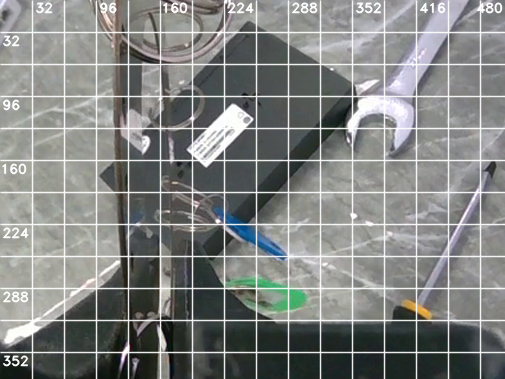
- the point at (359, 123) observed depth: 36.0 cm
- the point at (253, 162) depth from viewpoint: 34.9 cm
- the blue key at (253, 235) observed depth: 35.0 cm
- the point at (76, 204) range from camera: 40.4 cm
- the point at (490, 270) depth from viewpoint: 31.3 cm
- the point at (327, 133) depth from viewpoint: 36.6 cm
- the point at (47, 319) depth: 37.3 cm
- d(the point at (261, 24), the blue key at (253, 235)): 17.5 cm
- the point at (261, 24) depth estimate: 42.2 cm
